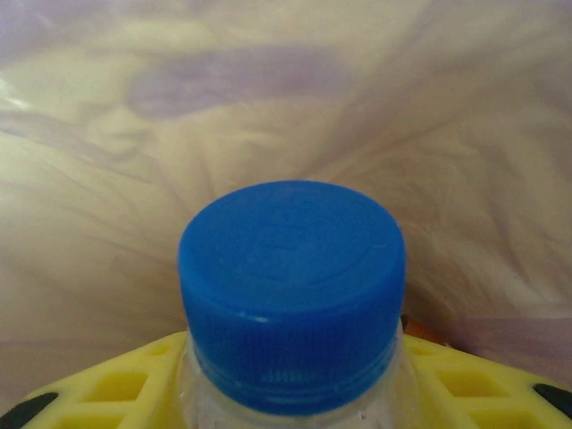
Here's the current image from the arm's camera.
| the bottle at 290,286 depth (meters) | 0.059 |
| the spot at pixel 279,279 depth (meters) | 0.060 |
| farther target (the spot at pixel 27,162, the spot at pixel 505,126) | spot at pixel 27,162 |
| distance camera to the spot at pixel 380,172 (meters) | 0.160 |
